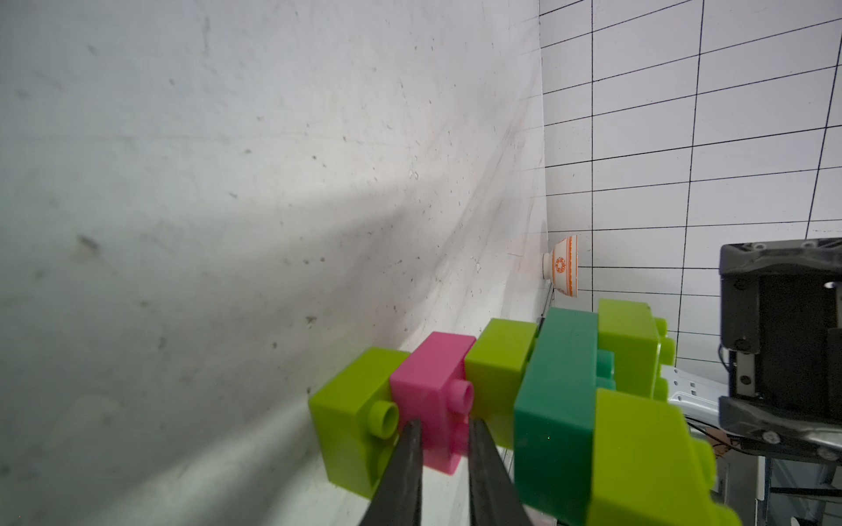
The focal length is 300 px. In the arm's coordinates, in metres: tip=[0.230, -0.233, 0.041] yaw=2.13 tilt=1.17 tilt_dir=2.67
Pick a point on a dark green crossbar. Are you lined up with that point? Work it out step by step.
Dark green crossbar: at (556, 387)
Spot straight below the gripper: (430, 430)
Offset right in the picture: about 0.003 m
Offset up in the picture: about 0.018 m
Picture right, in the arm's axes = (cos(yaw), sin(yaw)) = (cos(2.13), sin(2.13)) = (-0.531, 0.848)
Picture up, in the arm's axes = (-sin(yaw), cos(yaw)) = (-0.848, -0.531)
Move = offset right * picture right + offset up * picture up = 0.003 * (-0.531, 0.848) + 0.018 * (-0.848, -0.531) = (-0.017, -0.007) m
Target = tip + move = (0.230, -0.233) + (-0.017, -0.007) = (0.213, -0.240) m
Distance to move = sqrt((-0.017)^2 + (-0.007)^2) = 0.018 m
Lined up (within 0.02 m)? 0.018 < 0.02, so yes
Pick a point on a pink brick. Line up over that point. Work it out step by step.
Pink brick: at (433, 374)
Spot straight below the gripper: (430, 430)
Offset right in the picture: about -0.003 m
Offset up in the picture: about 0.018 m
Picture right, in the arm's axes = (cos(yaw), sin(yaw)) = (cos(2.13), sin(2.13)) = (-0.531, 0.848)
Picture up, in the arm's axes = (-sin(yaw), cos(yaw)) = (-0.848, -0.531)
Move = offset right * picture right + offset up * picture up = -0.003 * (-0.531, 0.848) + 0.018 * (-0.848, -0.531) = (-0.014, -0.012) m
Target = tip + move = (0.230, -0.233) + (-0.014, -0.012) = (0.216, -0.245) m
Distance to move = sqrt((-0.014)^2 + (-0.012)^2) = 0.018 m
Lined up before moving (within 0.02 m)? 0.018 < 0.02, so yes
